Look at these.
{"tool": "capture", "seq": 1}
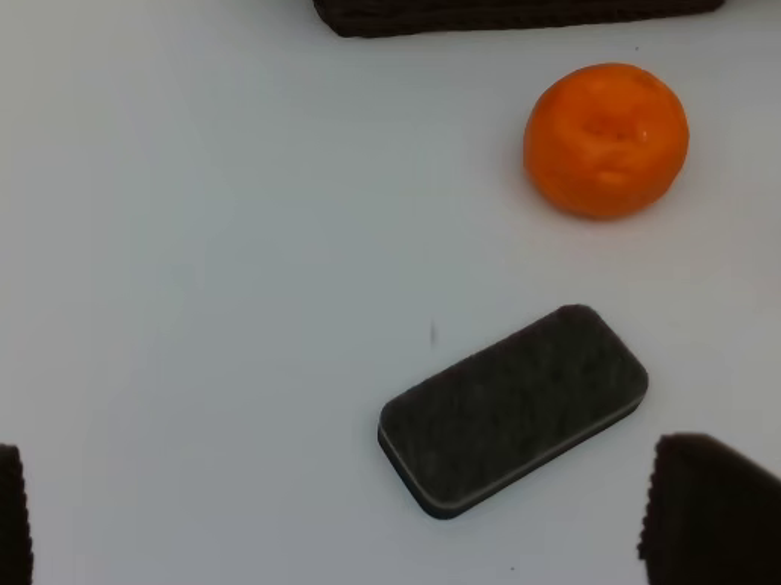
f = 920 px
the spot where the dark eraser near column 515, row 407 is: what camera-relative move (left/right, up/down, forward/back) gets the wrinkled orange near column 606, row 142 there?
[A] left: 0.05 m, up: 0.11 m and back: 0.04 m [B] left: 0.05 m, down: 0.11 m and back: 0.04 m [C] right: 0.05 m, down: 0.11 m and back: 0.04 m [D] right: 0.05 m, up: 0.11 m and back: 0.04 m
[B]
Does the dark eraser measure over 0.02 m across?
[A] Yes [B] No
[A]
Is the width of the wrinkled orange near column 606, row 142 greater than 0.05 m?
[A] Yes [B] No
[A]
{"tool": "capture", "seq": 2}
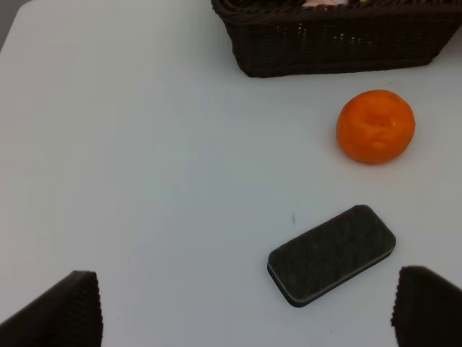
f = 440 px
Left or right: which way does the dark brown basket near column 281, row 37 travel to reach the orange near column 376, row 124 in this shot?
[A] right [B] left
[A]
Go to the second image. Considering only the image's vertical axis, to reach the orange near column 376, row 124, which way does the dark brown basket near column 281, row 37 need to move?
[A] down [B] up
[A]
